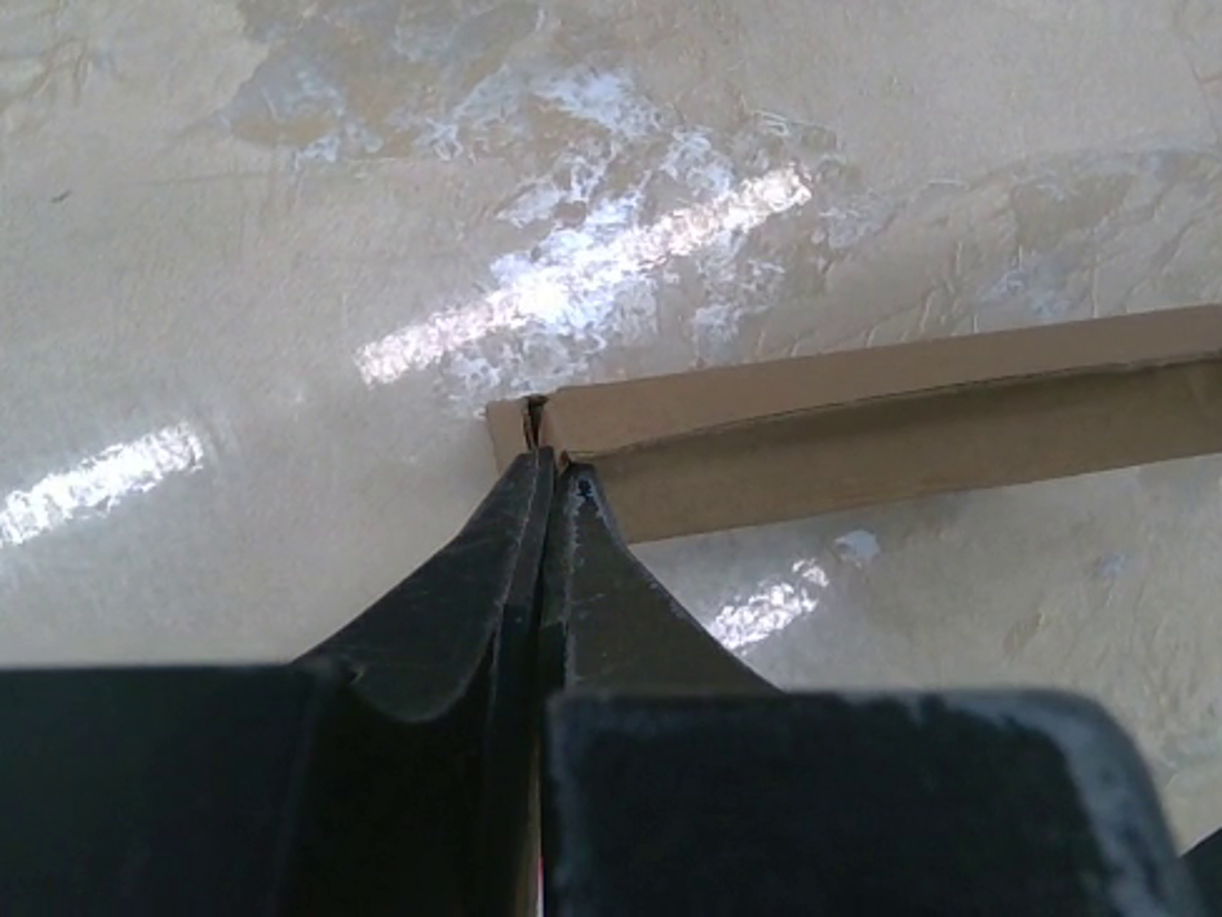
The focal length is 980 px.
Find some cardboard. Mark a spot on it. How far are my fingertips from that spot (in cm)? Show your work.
Where the fingertips would meet: at (555, 485), depth ≈ 14.8 cm
Cardboard: at (762, 442), depth ≈ 15.6 cm
Ahead = object depth - fingertip depth = 15.6 - 14.8 = 0.8 cm
Right of the fingertips ≈ 3.3 cm
Down from the fingertips ≈ -0.6 cm
Distance = sqrt(ahead^2 + right^2 + down^2) = sqrt(0.8^2 + 3.3^2 + (-0.6)^2) = 3.4 cm
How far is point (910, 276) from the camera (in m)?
0.26
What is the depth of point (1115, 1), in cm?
28.4
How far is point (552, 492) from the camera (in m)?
0.13
